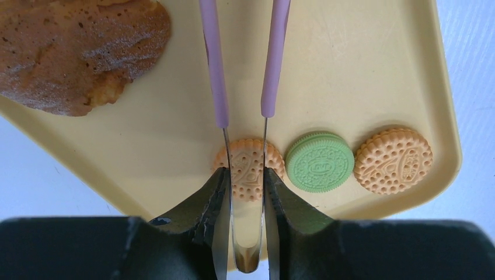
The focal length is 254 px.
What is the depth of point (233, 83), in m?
0.14
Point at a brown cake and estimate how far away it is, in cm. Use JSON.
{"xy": [76, 52], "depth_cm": 11.7}
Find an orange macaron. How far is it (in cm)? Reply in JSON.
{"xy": [246, 163], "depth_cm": 16.2}
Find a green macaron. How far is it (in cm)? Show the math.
Position in the image: (319, 162)
Edge pixels: (290, 178), (347, 145)
Span in the image = sqrt((347 - 290)^2 + (178 - 145)^2) = 66 px
Actual span: about 4.3 cm
Distance from the camera = focal length * actual span / span in the image = 254 * 4.3 / 66 = 16.5 cm
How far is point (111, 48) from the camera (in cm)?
12.0
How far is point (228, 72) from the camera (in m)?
0.14
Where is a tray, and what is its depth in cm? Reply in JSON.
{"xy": [362, 70], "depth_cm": 14.0}
